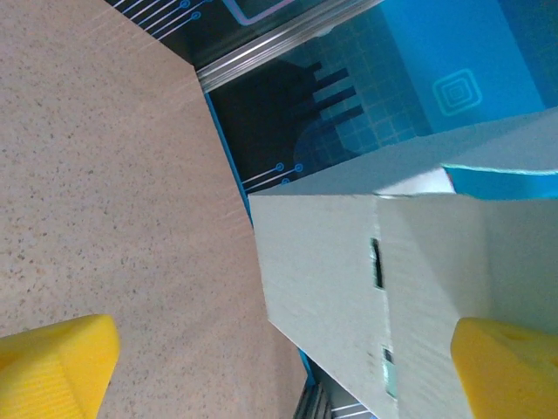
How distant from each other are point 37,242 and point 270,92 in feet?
1.964

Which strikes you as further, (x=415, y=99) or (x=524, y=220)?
(x=415, y=99)

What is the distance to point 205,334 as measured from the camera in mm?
421

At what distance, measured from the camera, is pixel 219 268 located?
51.8 cm

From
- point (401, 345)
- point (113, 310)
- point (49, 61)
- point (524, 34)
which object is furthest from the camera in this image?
point (524, 34)

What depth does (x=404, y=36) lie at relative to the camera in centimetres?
68.3

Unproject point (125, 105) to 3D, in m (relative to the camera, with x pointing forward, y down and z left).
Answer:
(0.448, -0.138, 0.203)

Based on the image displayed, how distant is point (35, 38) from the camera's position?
1.115 ft

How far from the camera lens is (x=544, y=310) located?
78mm

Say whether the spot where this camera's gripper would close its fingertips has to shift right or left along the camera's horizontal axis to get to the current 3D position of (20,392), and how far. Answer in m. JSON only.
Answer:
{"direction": "left", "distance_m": 0.049}

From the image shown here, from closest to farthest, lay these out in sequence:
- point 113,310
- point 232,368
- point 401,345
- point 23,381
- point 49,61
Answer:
point 23,381 → point 401,345 → point 113,310 → point 49,61 → point 232,368

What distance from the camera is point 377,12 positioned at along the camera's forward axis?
2.284 feet

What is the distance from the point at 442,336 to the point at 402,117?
65.4 centimetres

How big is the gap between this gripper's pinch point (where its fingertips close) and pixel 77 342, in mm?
50

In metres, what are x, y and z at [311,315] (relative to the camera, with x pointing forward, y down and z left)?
(0.180, 0.056, -0.017)

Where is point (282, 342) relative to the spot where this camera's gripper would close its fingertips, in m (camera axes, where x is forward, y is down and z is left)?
(0.543, 0.216, -0.006)

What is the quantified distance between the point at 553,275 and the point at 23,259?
0.999 ft

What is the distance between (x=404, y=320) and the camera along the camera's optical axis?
4.71 inches

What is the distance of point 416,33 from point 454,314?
0.729m

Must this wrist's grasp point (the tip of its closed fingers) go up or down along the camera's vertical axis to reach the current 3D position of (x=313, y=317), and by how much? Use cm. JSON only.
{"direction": "down", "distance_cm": 2.2}

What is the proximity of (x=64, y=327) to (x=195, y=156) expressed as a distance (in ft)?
1.733

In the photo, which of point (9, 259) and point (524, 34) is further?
point (524, 34)

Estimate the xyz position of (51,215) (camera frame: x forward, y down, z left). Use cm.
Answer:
(28.3, 0.5, 19.2)

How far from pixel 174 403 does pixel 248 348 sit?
189 millimetres

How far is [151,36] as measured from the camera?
1.969 ft

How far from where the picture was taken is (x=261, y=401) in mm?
487
